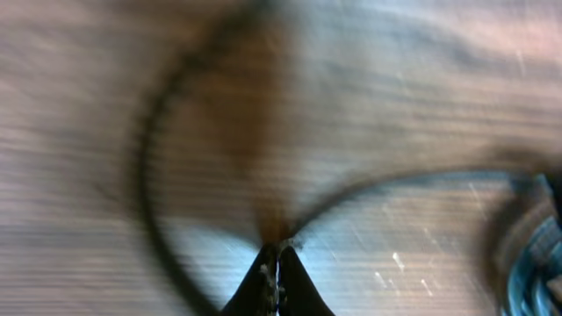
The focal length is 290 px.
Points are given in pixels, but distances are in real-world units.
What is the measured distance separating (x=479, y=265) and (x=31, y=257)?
163mm

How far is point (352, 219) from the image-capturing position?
3.86 inches

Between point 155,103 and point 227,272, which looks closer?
point 155,103

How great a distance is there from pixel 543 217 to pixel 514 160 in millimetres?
31

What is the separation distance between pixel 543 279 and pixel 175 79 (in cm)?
15.9

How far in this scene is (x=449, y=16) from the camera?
7.5 cm

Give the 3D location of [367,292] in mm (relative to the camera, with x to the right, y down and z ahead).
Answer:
(34, 53, 112)

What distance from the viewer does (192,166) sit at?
0.283 feet

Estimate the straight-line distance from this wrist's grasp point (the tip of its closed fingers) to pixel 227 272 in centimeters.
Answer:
2.1

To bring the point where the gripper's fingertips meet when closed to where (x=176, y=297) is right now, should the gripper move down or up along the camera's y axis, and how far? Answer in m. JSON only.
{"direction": "down", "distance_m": 0.018}

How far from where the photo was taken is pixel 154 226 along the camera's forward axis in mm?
93

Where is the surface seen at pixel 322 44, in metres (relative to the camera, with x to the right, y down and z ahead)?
(0.011, -0.030, 0.076)

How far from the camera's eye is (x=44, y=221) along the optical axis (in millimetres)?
90

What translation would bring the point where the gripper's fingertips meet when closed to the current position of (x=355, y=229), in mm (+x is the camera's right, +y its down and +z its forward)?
(27, -9, 5)

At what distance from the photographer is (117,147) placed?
82 millimetres

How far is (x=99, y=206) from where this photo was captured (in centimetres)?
8.9

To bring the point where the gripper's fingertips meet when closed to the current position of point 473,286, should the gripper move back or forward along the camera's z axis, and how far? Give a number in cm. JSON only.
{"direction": "forward", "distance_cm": 2.1}

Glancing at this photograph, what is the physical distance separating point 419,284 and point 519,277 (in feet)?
0.139

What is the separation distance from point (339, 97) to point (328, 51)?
0.043 feet

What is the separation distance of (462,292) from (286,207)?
8.6 cm

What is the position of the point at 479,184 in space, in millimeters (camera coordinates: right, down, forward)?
(68, 9, 97)

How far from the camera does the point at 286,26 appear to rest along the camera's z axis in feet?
0.241

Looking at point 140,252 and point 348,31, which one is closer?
point 348,31

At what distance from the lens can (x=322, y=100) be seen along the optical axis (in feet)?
0.267

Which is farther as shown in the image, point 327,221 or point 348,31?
point 327,221
